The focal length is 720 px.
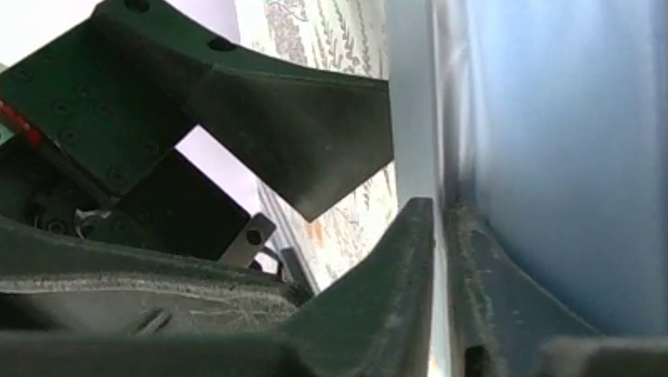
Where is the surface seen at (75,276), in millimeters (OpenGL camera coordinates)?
(-54, -18, -166)

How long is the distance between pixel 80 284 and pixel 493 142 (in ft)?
0.31

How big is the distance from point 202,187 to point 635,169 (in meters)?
0.19

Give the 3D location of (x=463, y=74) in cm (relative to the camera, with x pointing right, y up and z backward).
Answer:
(2.3, 2.0, -12.6)

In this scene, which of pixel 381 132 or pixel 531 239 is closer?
pixel 531 239

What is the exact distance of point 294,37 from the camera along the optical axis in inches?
16.92

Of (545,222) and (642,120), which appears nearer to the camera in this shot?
(642,120)

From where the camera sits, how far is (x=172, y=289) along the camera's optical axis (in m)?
0.16

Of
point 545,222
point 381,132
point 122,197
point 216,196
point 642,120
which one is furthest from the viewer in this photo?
point 216,196

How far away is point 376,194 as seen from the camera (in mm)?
318

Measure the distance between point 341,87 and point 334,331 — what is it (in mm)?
136

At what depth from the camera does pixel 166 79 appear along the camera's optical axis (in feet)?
0.81

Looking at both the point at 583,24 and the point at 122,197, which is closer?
the point at 583,24

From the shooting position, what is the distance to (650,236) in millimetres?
95

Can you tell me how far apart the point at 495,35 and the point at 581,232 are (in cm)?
3.5

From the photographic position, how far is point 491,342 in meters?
0.08

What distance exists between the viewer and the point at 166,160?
255 millimetres

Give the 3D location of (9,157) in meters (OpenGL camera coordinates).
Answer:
(-0.096, 0.010, -0.231)

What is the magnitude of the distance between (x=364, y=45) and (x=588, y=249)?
192 mm

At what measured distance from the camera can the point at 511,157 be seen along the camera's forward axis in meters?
0.12

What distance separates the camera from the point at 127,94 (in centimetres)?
24.6

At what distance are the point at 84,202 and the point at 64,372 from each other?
21.2 cm

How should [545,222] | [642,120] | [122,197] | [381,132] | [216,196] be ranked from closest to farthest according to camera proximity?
[642,120], [545,222], [381,132], [122,197], [216,196]
